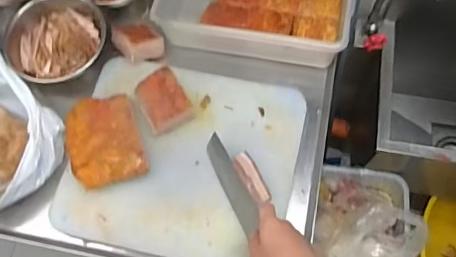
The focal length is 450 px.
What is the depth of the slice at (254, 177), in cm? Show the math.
Opposite edges: (238, 153), (267, 202)
Actual size ≈ 9.7 cm
Apparent size = √((267 - 238)² + (202 - 153)²) = 57 px
Depth = focal length × actual size / apparent size = 450 × 9.7 / 57 = 76.6 cm
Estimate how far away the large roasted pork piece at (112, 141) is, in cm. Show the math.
Opposite edges: (87, 98), (111, 184)
Actual size ≈ 15.5 cm
Apparent size = √((111 - 87)² + (184 - 98)²) = 89 px
Depth = focal length × actual size / apparent size = 450 × 15.5 / 89 = 78.4 cm
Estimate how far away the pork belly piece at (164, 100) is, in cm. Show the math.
Opposite edges: (148, 75), (177, 126)
Actual size ≈ 10.4 cm
Apparent size = √((177 - 148)² + (126 - 75)²) = 59 px
Depth = focal length × actual size / apparent size = 450 × 10.4 / 59 = 79.3 cm
